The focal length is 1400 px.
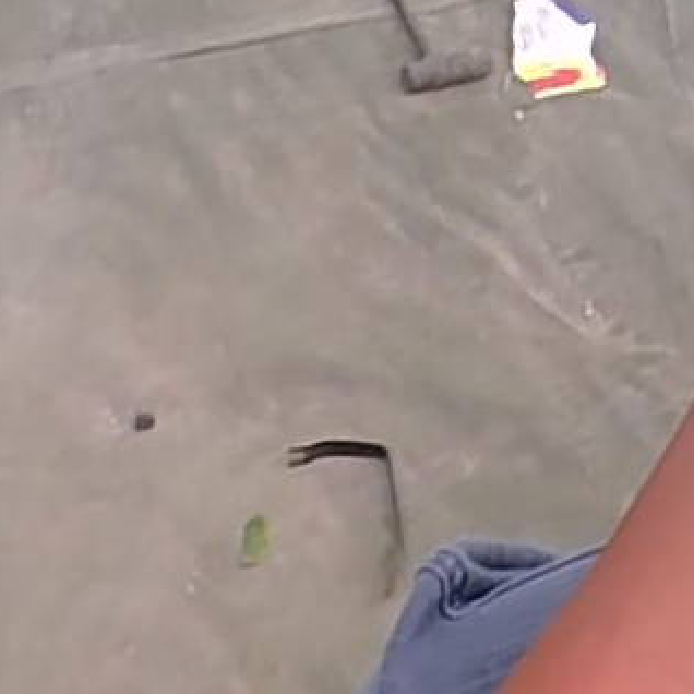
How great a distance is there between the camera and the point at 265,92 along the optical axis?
1.06 metres

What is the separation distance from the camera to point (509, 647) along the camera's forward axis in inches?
13.24

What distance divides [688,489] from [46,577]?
64.6cm

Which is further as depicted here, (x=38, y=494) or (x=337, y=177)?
(x=337, y=177)

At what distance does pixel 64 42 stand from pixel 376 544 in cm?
49.9

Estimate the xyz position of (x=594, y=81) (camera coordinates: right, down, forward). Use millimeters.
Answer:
(194, -208, 1086)

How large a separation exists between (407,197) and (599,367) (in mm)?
195

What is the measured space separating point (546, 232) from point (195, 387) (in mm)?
278

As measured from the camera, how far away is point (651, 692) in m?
0.24

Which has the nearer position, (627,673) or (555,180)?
(627,673)

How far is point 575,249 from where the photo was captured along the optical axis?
39.18 inches

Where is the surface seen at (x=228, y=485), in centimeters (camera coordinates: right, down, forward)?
(-7.5, 8.7, 88.7)

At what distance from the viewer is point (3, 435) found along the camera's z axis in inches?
35.22

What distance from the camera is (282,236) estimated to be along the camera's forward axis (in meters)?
0.99

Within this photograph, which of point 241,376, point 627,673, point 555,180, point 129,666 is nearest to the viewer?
point 627,673

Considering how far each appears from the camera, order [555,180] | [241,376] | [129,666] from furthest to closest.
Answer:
[555,180] → [241,376] → [129,666]

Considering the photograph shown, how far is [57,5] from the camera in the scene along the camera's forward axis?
3.689ft

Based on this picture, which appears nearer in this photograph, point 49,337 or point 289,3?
point 49,337

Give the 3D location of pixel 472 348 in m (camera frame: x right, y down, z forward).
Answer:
(0.085, 0.001, 0.953)

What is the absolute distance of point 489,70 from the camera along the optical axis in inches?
42.87

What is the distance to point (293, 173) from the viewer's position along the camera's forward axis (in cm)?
101.9

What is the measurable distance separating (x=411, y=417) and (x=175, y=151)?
28.2 centimetres

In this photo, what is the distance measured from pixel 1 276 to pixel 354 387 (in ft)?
0.86
